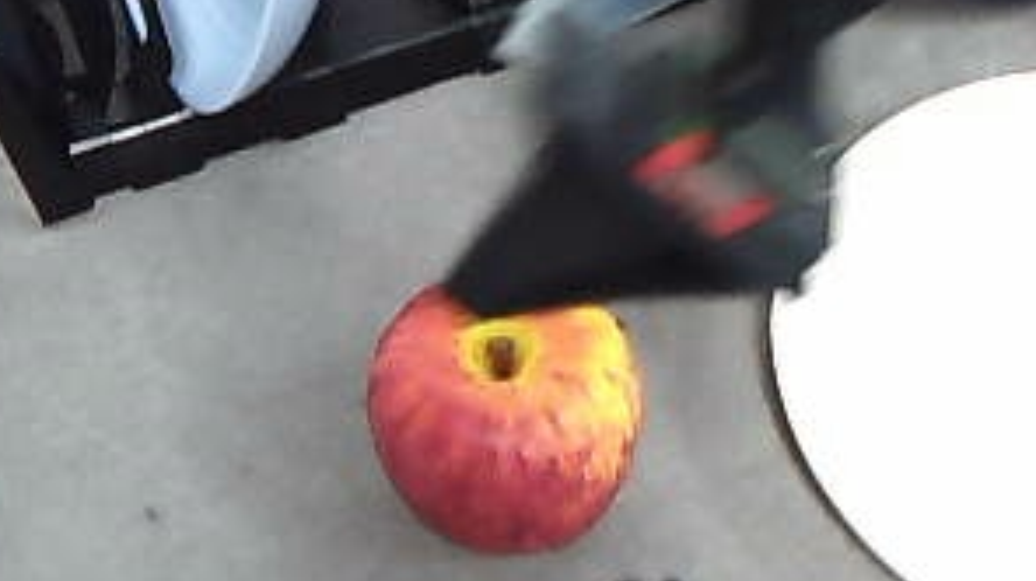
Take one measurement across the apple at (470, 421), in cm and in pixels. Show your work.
True span ≈ 7.1 cm
Opposite edges: (367, 409), (638, 441)
Apparent span = √((638 − 367)² + (441 − 409)²) = 273 px
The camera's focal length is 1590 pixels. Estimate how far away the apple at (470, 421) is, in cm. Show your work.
Depth = focal length × true span ÷ apparent span = 1590 × 7.1 ÷ 273 = 41.4 cm
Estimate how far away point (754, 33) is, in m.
0.304
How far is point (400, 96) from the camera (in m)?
0.537
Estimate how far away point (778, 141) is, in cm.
32.4
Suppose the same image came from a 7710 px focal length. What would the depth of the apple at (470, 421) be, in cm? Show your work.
Depth = focal length × true span ÷ apparent span = 7710 × 7.1 ÷ 273 = 200.5 cm
